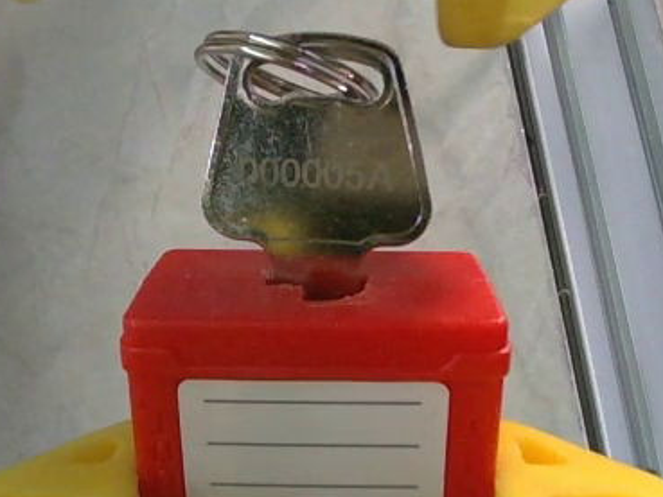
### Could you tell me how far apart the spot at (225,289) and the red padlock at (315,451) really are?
0.7 inches

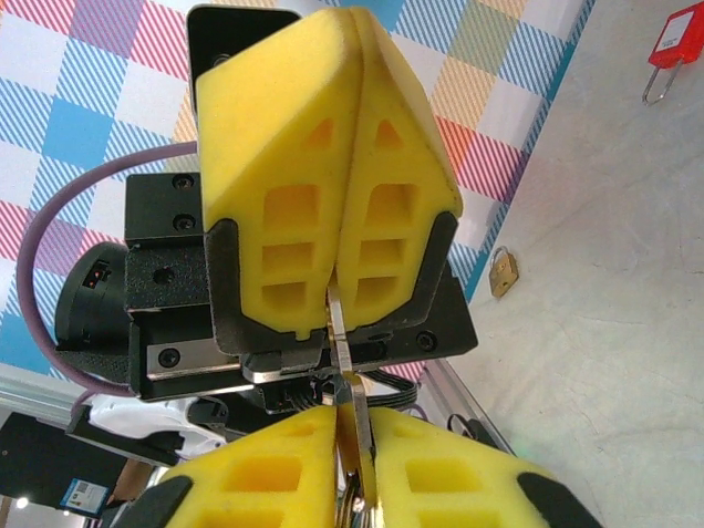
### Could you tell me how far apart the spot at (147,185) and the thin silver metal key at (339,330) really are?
3.2 inches

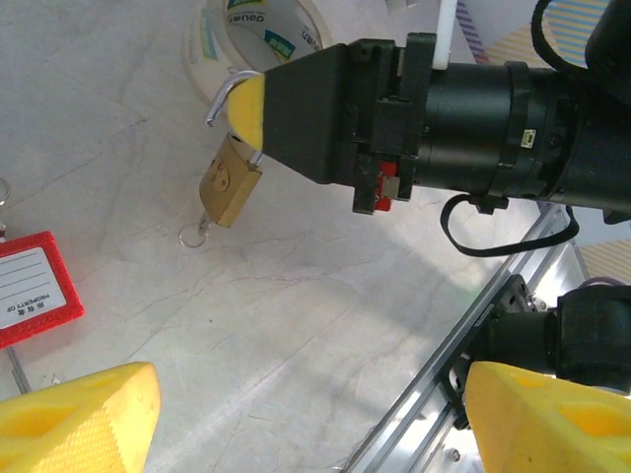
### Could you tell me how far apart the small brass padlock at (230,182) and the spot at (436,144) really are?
4.4 inches

